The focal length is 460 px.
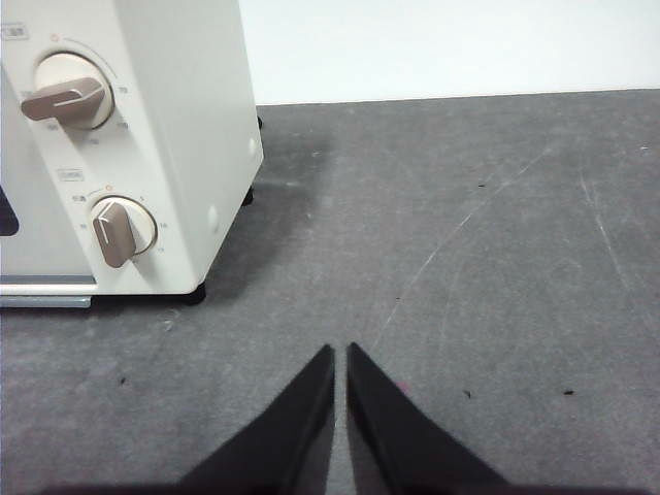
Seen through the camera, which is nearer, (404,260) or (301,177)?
(404,260)

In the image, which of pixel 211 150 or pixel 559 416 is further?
pixel 211 150

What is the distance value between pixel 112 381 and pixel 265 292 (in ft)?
0.357

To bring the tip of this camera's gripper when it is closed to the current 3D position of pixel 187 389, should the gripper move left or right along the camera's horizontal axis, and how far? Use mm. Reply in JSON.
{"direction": "left", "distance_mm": 86}

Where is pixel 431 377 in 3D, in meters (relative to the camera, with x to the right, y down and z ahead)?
(0.052, 0.074, 0.260)

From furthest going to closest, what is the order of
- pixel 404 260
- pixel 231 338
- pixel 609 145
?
pixel 609 145 > pixel 404 260 > pixel 231 338

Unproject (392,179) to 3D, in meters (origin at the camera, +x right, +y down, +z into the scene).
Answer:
(0.055, -0.067, 0.472)

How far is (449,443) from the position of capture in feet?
0.242

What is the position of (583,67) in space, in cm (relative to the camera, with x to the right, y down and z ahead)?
(34.5, -25.2, 65.8)

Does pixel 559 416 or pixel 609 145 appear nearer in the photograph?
pixel 559 416

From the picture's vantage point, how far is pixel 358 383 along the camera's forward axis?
0.095 meters

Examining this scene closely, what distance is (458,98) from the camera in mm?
681

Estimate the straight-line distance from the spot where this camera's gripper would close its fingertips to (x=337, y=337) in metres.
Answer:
0.169

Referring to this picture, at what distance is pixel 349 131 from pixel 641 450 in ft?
1.521

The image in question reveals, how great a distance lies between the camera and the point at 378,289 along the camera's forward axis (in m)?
0.328

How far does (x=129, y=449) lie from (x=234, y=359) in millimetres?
71

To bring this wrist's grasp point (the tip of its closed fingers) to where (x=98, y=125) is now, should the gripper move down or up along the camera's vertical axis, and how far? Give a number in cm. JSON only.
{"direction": "up", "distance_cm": 8.8}

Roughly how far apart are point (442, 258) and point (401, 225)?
57 millimetres

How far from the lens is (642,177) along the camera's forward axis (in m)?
0.446

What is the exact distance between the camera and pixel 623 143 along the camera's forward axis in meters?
0.514

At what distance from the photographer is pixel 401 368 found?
267 mm

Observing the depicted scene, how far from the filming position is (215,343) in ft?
0.954

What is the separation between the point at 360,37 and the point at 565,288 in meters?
0.479

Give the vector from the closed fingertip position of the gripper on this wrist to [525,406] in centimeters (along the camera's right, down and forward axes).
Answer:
(9.6, 5.4, 11.8)

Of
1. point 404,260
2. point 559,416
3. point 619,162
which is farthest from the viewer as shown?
point 619,162

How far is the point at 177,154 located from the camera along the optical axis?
0.851ft

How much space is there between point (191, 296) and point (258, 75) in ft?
1.522
